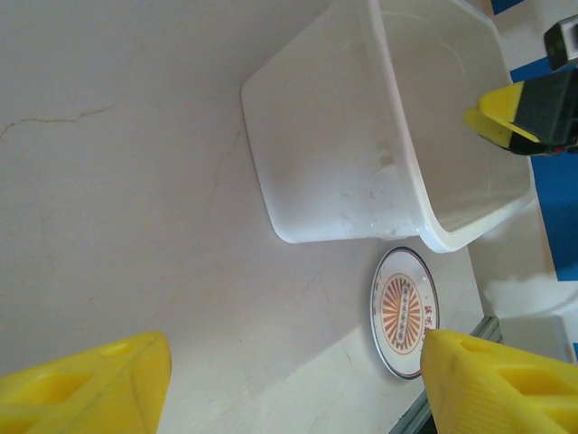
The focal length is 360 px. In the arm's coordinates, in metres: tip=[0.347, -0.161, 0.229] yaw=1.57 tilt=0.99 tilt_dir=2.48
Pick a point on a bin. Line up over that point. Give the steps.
Bin: at (366, 153)
Spot straight below the gripper: (86, 328)
Offset right in the picture ≈ 0.136 m
Offset up in the picture ≈ 0.122 m
Picture right, in the arm's axes = (cos(yaw), sin(yaw)) = (cos(1.57), sin(1.57)) = (0.001, 1.000)
Picture up, in the arm's axes = (-sin(yaw), cos(yaw)) = (-1.000, 0.001)
Move = offset right × picture right + offset up × picture up = 0.136 × (0.001, 1.000) + 0.122 × (-1.000, 0.001) = (-0.122, 0.136) m
New position = tip + move = (0.347, -0.161) + (-0.122, 0.136) = (0.225, -0.025) m
Length of the move = √((-0.122)² + 0.136²) = 0.183 m
Lined up before the move (within 0.02 m)? 0.183 ≥ 0.02, so no
